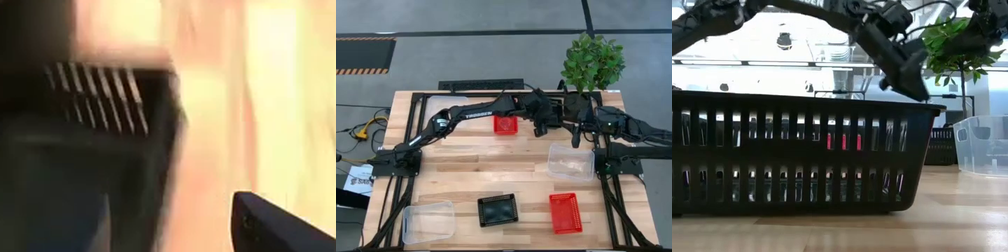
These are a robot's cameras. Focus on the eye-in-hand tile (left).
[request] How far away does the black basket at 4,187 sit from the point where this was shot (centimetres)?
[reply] ~25.4 centimetres
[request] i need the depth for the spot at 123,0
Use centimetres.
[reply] ~30.8 centimetres
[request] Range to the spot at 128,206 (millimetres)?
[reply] ~243 millimetres
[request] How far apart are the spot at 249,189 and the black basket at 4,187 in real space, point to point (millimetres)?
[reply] ~131 millimetres
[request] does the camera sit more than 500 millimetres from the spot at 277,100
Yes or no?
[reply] no
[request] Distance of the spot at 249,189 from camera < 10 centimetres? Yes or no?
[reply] no
